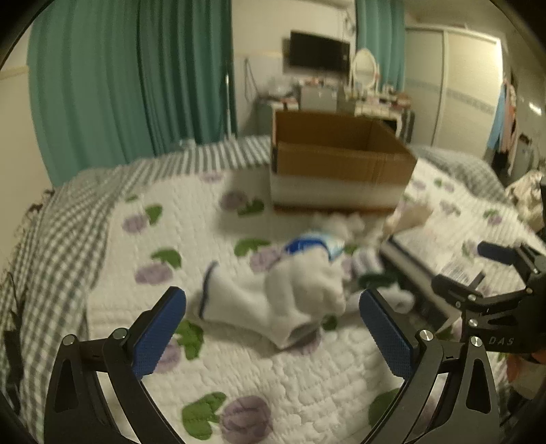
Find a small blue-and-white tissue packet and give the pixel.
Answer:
(312,244)

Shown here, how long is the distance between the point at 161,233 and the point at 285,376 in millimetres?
236

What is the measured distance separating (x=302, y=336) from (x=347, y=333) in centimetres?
4.2

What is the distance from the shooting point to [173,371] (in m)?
0.140

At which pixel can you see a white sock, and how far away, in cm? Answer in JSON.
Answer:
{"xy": [273, 301], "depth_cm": 16.3}

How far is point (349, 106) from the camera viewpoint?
1.798 metres

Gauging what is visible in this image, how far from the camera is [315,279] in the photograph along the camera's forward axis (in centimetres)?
15.9

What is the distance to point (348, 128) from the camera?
0.381 m

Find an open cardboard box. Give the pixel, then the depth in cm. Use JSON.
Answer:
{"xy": [338, 161], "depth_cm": 24.4}

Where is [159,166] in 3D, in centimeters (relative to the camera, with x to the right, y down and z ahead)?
(-25.8, -14.6, 42.5)

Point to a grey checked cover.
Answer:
[68,212]

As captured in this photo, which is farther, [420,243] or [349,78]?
[349,78]

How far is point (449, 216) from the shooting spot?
0.308 m

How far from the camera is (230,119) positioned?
188.7 centimetres

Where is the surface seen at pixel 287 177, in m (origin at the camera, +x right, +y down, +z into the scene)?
(0.021, -0.067, 0.267)

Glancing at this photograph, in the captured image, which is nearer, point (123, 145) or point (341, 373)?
point (341, 373)

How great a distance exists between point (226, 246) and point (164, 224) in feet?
0.332

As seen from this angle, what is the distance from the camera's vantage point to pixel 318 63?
1.649 metres

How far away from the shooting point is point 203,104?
1747 millimetres

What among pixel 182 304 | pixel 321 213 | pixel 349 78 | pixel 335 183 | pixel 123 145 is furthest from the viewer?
pixel 349 78

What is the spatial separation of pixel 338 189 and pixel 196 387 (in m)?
0.282
